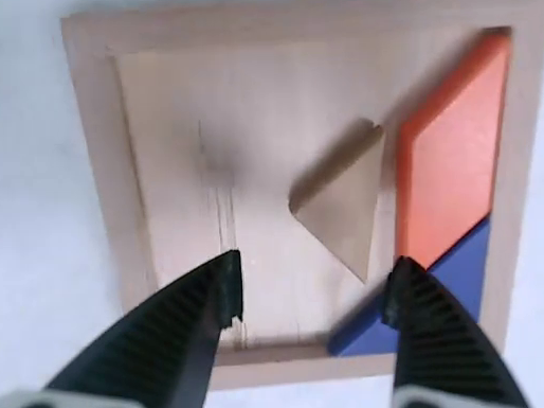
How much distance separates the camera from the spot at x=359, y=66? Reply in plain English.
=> I'd estimate 13.2 centimeters.
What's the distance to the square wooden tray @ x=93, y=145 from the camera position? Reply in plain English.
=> The square wooden tray @ x=93, y=145 sits about 13.3 centimeters away.
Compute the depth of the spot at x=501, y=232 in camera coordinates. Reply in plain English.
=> Depth: 15.5 centimeters.
